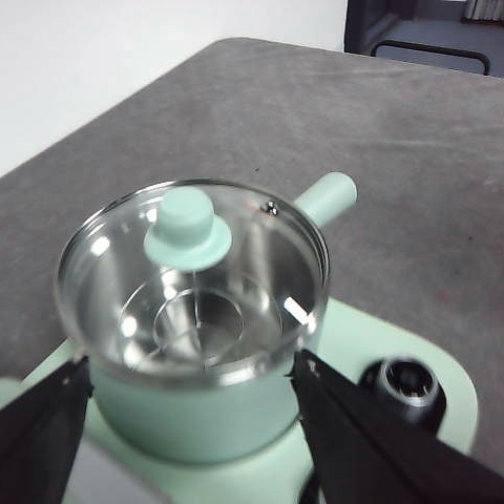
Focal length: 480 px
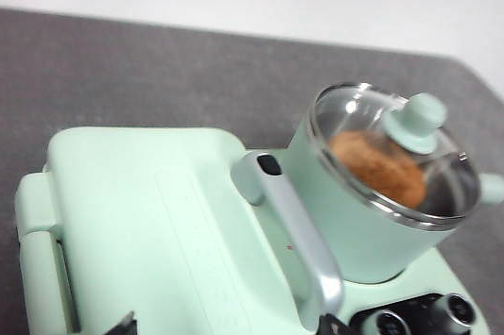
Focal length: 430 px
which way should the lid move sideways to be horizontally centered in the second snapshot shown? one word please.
left
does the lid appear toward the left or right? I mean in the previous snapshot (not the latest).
left
